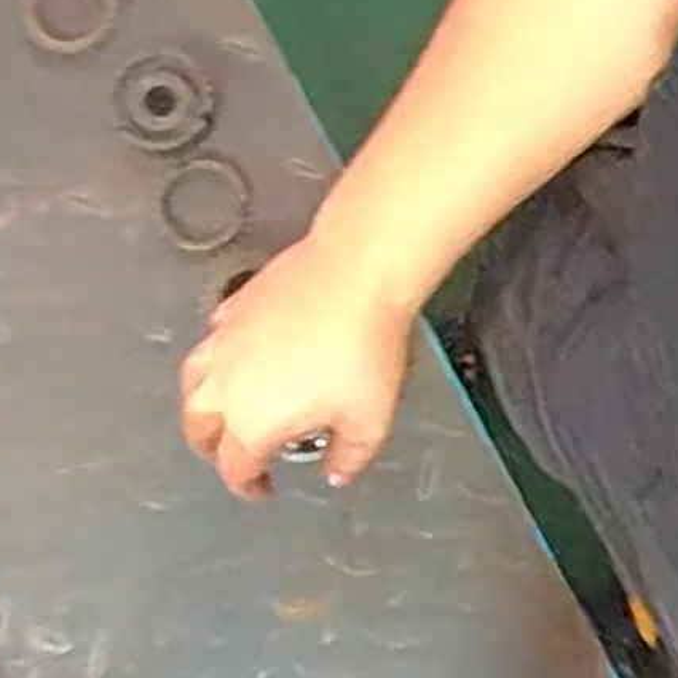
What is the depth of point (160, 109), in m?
0.655
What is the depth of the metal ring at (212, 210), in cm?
65.8
